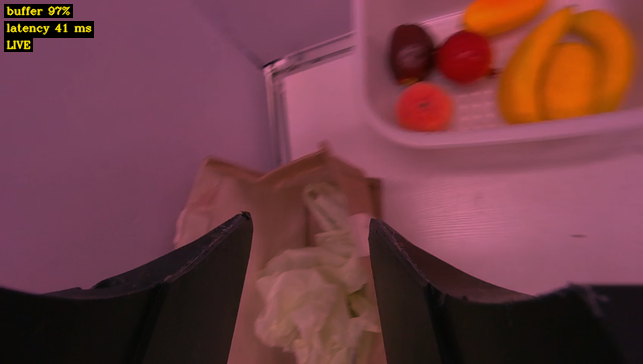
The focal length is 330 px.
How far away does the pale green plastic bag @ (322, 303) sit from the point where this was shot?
Around 373 millimeters
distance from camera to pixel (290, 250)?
Around 432 millimeters
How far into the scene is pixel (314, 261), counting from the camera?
Around 421 millimeters
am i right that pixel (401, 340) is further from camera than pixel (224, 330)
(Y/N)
N
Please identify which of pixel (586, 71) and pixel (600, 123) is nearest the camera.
Pixel (600, 123)
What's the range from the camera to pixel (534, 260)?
Around 429 millimeters
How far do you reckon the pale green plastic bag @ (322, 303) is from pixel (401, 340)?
Around 298 millimeters
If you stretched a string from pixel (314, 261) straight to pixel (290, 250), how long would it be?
Around 37 millimeters
